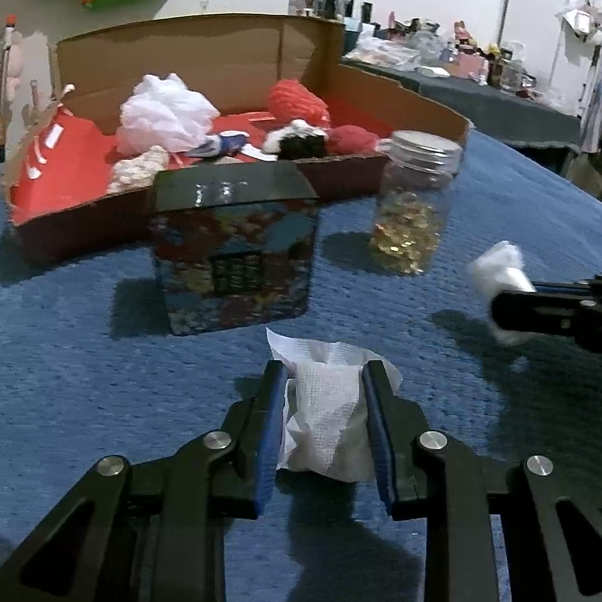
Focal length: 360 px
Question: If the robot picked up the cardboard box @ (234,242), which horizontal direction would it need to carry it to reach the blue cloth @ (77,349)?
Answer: left

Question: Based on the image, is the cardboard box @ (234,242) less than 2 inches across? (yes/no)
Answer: no

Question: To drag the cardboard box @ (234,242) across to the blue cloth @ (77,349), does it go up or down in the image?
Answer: down

